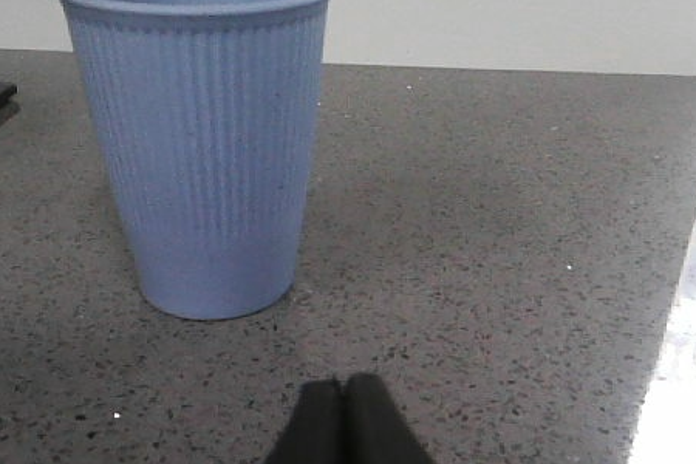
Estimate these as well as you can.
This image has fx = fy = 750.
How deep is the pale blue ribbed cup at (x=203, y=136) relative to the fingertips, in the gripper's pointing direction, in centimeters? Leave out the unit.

11.6

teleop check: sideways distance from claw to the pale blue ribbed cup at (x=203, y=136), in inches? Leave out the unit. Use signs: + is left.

+1.6

